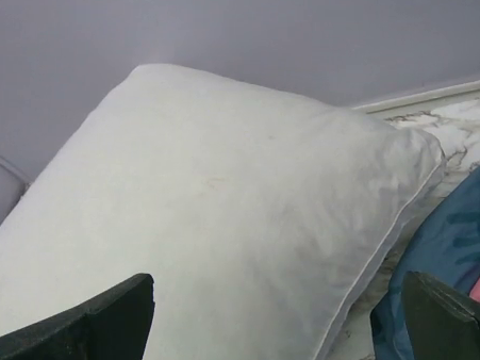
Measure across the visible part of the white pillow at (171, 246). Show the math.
Real size ≈ 29.1 cm
Endpoints: (45, 170), (329, 342)
Size in the image = √((329 - 45)² + (342 - 170)²) = 332 px
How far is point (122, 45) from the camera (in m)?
0.52
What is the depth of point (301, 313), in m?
0.33
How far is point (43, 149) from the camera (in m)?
0.72
